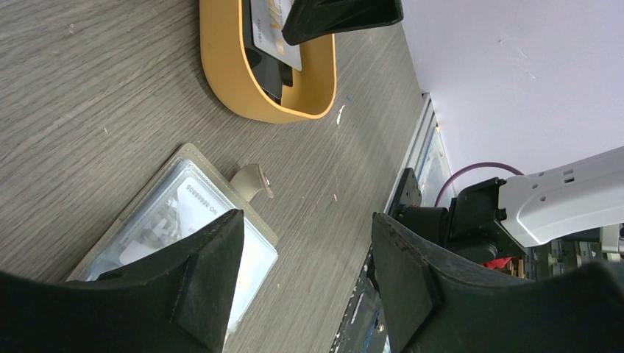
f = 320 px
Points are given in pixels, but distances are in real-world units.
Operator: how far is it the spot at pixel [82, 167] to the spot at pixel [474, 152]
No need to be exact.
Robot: 690 mm
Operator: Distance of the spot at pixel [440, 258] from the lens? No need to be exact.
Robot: 86 mm
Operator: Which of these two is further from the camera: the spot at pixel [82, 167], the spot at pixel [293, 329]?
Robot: the spot at pixel [293, 329]
